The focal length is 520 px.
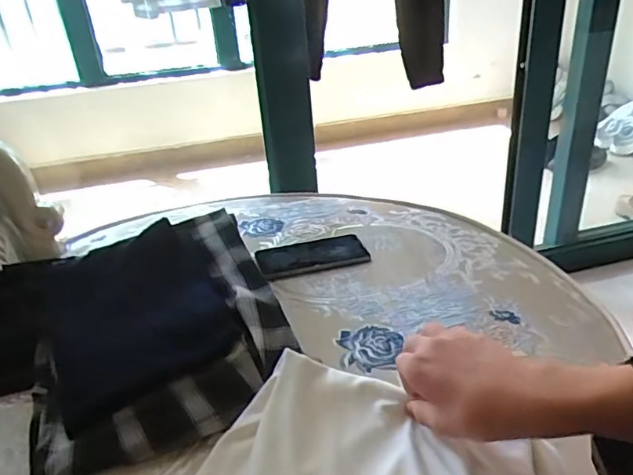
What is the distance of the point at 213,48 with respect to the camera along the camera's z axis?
2.197 m

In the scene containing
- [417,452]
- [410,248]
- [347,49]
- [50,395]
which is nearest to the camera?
[417,452]

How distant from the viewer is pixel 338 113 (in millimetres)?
2793

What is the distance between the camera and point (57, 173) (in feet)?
7.336

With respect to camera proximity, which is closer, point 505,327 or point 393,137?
point 505,327

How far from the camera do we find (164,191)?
6.925 feet

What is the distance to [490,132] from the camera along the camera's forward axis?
273.8 centimetres

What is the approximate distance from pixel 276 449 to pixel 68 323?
0.960 feet

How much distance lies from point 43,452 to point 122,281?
0.635 feet

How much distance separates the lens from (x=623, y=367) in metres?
0.362

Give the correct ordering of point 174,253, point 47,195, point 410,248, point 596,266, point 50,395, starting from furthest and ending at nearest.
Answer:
1. point 47,195
2. point 596,266
3. point 410,248
4. point 174,253
5. point 50,395

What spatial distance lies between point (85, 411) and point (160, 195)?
170.3cm

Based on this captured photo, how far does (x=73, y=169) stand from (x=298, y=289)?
189.0 cm

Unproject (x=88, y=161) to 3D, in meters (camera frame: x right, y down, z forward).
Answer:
(-0.981, -0.326, 2.253)

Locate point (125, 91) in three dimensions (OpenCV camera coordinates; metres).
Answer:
(-0.768, -0.589, 2.105)

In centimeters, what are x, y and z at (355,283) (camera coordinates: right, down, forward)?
(5.1, 6.1, 69.3)

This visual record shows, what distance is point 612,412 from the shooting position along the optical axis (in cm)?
34.4

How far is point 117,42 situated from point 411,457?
2.420m

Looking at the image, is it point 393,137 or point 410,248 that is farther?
point 393,137

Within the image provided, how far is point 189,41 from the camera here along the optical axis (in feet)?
7.162

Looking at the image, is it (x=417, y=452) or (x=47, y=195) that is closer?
(x=417, y=452)

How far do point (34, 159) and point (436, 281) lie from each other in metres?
2.010

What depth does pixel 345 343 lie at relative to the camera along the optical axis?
1.930ft
